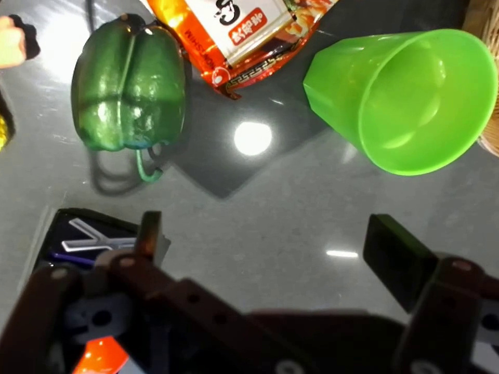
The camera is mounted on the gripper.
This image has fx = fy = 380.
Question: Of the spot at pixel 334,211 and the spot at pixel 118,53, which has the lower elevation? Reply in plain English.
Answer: It's the spot at pixel 334,211.

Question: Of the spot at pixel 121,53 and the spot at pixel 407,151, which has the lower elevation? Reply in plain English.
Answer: It's the spot at pixel 121,53.

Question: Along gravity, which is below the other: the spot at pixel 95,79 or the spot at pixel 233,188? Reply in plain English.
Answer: The spot at pixel 233,188 is lower.

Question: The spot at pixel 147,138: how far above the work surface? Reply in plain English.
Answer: Its height is 3.2 in.

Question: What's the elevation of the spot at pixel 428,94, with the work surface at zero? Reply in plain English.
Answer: It's 3.0 in up.

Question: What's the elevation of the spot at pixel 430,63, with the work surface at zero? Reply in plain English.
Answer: It's 3.3 in up.

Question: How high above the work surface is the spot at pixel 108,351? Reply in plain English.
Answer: Its height is 4.0 in.

